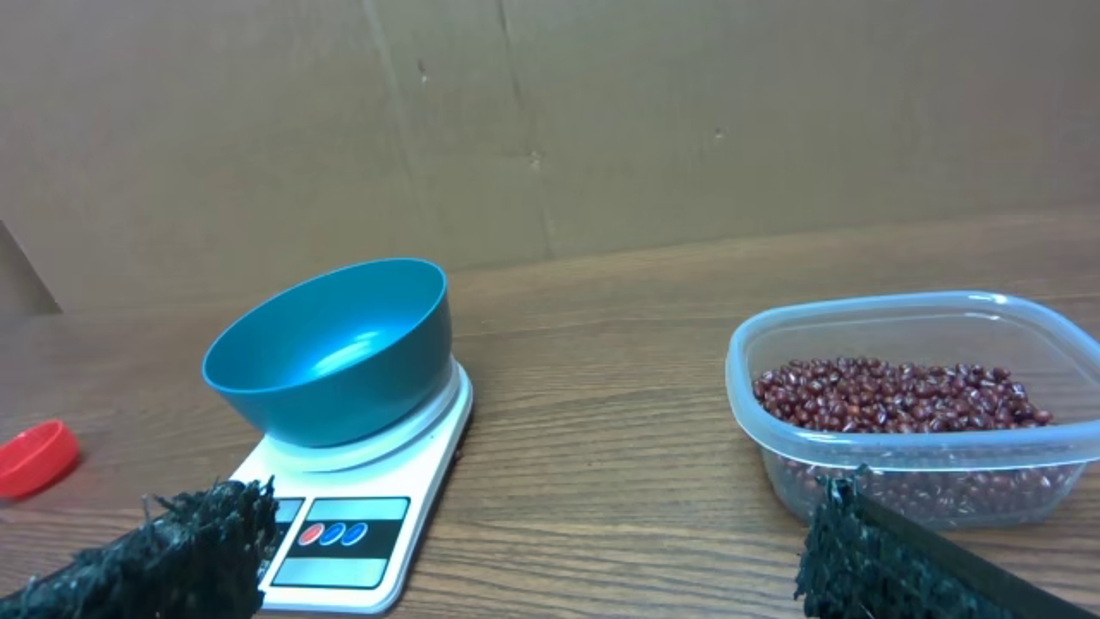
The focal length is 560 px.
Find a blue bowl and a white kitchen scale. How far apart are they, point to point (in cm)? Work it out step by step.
Blue bowl: at (341, 394), depth ≈ 32.0 cm
White kitchen scale: at (356, 490), depth ≈ 33.9 cm
Difference across the image ≈ 6.2 cm
Depth difference = 33.9 - 32.0 = 1.9 cm
Distance = √(difference across the image² + depth difference²) = √(6.2² + 1.9²) = 6.5 cm
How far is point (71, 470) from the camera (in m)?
0.468
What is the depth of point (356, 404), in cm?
32.9
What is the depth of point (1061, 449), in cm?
21.0
